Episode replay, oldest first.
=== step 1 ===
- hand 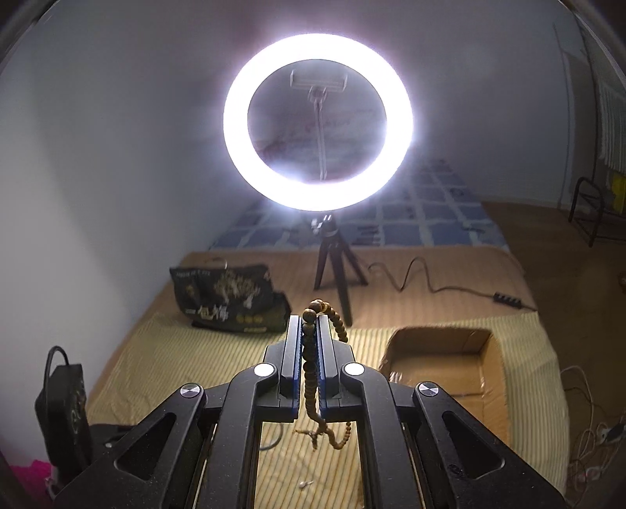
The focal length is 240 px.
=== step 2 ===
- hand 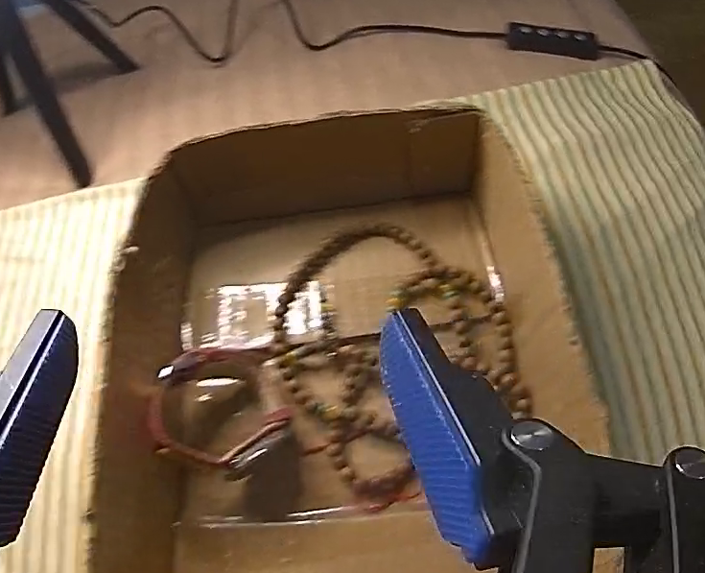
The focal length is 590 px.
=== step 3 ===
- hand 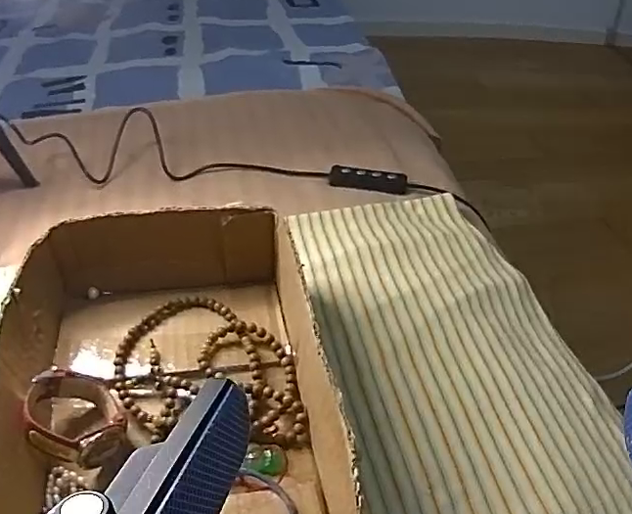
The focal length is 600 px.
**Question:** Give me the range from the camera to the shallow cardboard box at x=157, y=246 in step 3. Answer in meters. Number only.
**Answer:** 0.394

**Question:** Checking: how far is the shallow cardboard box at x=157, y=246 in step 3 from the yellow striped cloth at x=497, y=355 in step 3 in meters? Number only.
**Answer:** 0.235

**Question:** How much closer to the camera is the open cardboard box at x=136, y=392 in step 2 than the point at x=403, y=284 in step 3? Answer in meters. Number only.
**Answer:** 0.190

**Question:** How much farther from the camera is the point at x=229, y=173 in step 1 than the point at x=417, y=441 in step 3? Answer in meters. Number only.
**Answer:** 0.619

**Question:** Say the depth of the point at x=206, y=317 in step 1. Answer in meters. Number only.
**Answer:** 0.458

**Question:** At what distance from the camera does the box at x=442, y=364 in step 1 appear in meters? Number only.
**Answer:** 0.309

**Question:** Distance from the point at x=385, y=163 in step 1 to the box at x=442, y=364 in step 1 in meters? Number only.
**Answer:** 0.315

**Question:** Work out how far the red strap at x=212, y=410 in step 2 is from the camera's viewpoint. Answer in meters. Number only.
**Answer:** 0.264

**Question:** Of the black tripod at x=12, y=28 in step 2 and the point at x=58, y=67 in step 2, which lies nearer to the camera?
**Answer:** black tripod at x=12, y=28 in step 2

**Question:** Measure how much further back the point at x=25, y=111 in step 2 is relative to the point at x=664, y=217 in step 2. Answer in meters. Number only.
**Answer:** 0.106

